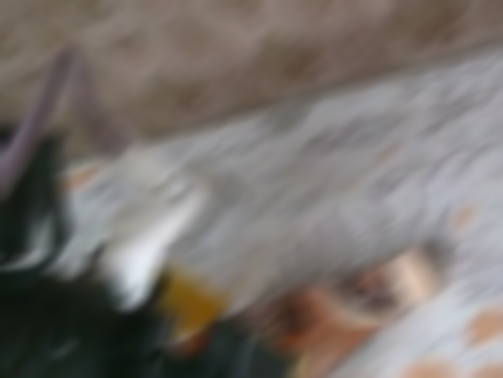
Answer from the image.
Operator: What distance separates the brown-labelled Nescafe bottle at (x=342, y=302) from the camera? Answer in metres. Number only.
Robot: 0.419
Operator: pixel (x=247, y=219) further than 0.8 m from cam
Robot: no
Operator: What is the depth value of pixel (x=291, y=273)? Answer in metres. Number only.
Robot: 0.519
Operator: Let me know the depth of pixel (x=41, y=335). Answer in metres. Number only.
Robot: 0.321
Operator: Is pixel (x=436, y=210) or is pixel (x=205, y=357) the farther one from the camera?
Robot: pixel (x=436, y=210)
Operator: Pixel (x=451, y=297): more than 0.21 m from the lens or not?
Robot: yes
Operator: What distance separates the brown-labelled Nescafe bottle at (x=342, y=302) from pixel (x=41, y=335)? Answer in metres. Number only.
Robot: 0.171
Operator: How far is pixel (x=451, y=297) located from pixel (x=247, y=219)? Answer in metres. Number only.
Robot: 0.209
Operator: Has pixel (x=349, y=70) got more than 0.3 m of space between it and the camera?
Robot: yes
